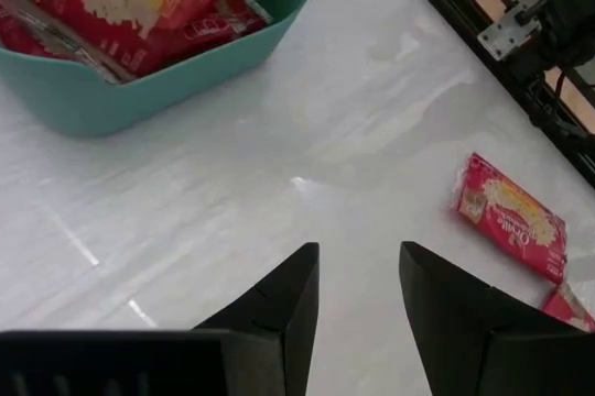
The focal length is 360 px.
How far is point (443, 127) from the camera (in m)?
0.457
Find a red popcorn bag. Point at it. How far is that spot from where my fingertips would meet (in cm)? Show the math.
Where the fingertips would meet: at (362, 263), depth ~ 11.0 cm
Red popcorn bag: at (506, 213), depth ~ 42.2 cm
Forward = object depth - fingertip depth = 42.2 - 11.0 = 31.2 cm
Right of the fingertips ~ 20.1 cm
Down from the fingertips ~ -0.4 cm
Distance = sqrt(forward**2 + right**2 + down**2) = sqrt(31.2**2 + 20.1**2 + (-0.4)**2) = 37.1 cm
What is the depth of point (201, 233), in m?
0.289
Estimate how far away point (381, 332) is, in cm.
32.2
